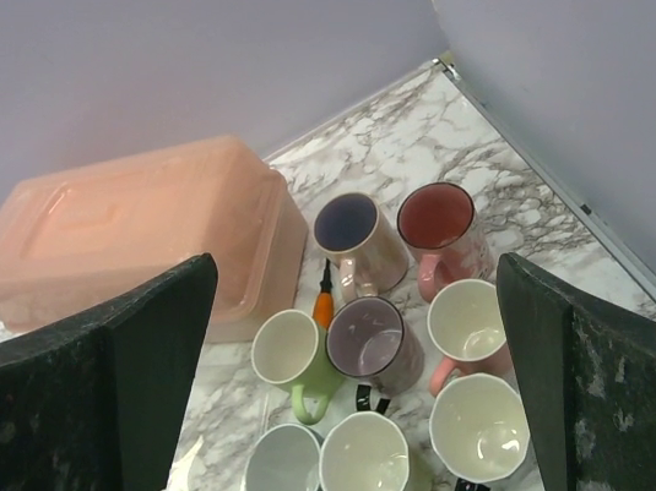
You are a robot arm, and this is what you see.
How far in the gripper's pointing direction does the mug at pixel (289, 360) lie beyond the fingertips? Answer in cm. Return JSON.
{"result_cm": 13.2}
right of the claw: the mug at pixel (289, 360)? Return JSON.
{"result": false}
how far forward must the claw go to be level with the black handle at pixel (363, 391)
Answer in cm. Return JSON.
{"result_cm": 8.4}
